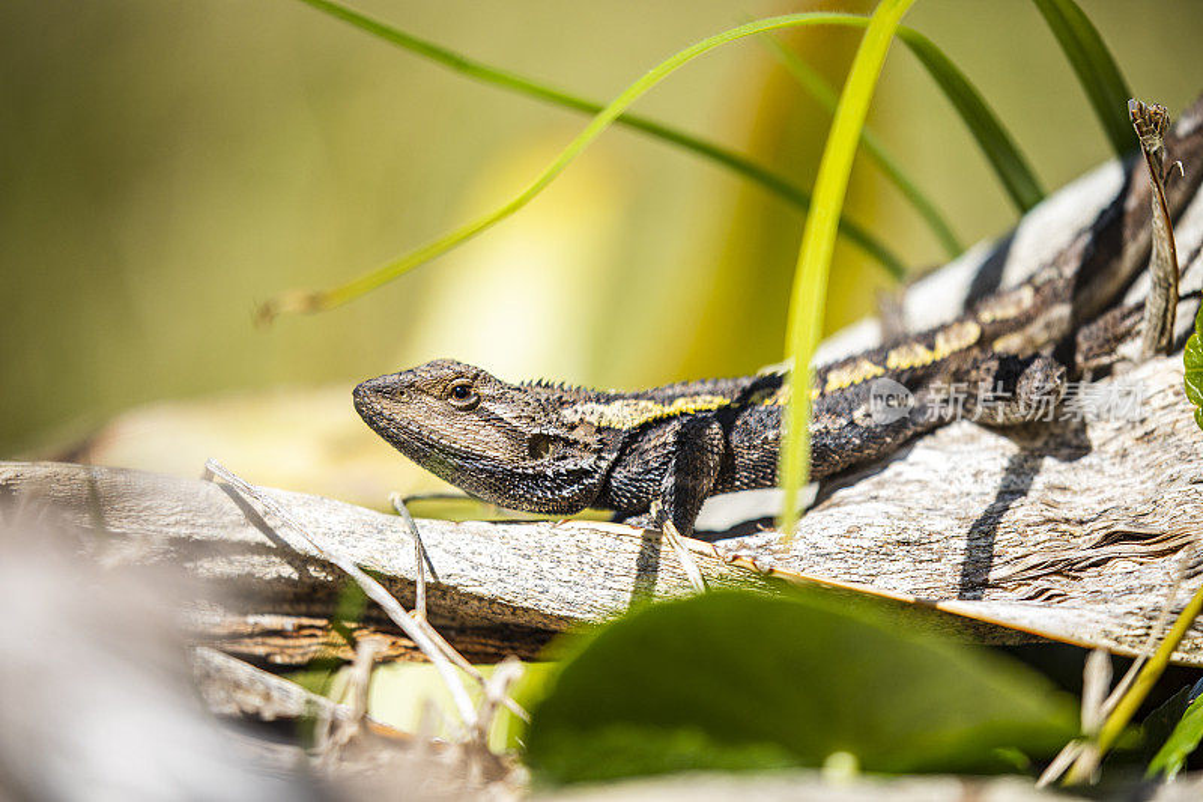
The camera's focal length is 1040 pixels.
Query: Can you estimate how long the small wood splinter at column 1161, row 233 is?
Result: 3.7cm
Query: how big is the dry stick at column 367, row 589 lengthwise
Result: 4.0cm
Query: How far is it from the small wood splinter at column 1161, row 233 over to the curved grass blade at column 545, row 179?
Result: 9.1cm
